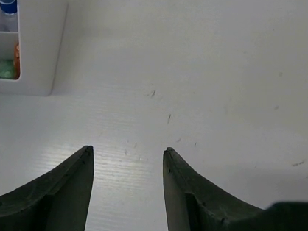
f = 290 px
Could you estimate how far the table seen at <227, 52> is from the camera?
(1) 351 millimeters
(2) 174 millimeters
(1) 351 millimeters

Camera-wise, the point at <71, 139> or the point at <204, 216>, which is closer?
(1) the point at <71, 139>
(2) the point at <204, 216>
(2) the point at <204, 216>

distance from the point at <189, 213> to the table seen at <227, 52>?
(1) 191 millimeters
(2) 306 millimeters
(2) 306 millimeters

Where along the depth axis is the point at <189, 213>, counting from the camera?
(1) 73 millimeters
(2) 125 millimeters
(1) 73 millimeters

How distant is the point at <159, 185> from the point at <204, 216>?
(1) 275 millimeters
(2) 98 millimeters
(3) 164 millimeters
(1) 275 millimeters

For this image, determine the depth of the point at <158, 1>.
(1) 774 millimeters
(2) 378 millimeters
(2) 378 millimeters

